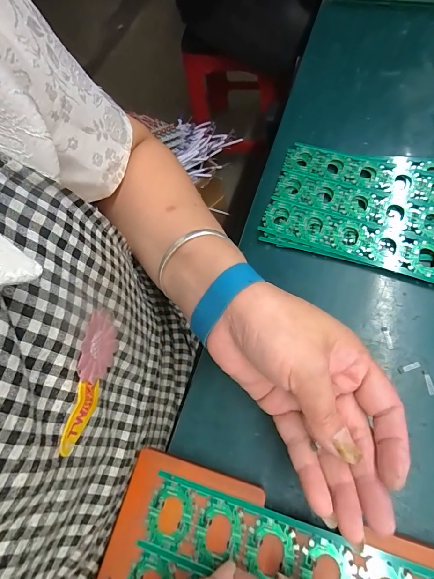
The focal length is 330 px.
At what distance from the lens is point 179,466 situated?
0.254 metres

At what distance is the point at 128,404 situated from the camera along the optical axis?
0.772 ft

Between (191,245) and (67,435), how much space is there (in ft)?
0.432

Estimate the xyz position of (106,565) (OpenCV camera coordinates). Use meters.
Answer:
(-0.070, 0.176, 0.243)

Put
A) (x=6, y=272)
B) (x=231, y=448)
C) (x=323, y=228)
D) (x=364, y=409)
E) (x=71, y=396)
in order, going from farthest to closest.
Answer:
(x=323, y=228), (x=231, y=448), (x=364, y=409), (x=71, y=396), (x=6, y=272)

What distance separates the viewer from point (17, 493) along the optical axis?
15.4cm

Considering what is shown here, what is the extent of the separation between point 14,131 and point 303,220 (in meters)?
0.245

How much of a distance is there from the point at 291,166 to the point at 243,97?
4.018 feet

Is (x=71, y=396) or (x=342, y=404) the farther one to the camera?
(x=342, y=404)

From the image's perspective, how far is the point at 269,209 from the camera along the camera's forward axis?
32.6cm

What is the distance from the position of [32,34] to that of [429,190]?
13.79 inches

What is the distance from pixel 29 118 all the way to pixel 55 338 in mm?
107

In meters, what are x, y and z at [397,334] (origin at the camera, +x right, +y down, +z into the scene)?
(0.151, 0.035, 0.275)

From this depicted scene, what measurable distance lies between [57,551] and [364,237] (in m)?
0.310

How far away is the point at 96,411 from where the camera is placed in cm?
20.1

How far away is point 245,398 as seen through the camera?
0.902ft

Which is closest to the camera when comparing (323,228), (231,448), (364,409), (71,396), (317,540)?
(71,396)

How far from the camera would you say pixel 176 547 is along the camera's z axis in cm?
23.8

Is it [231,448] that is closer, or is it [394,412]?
[394,412]

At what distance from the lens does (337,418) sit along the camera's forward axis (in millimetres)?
197

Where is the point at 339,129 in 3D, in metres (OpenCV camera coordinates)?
(0.155, -0.202, 0.383)

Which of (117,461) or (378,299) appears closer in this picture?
(117,461)

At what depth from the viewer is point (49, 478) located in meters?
0.173
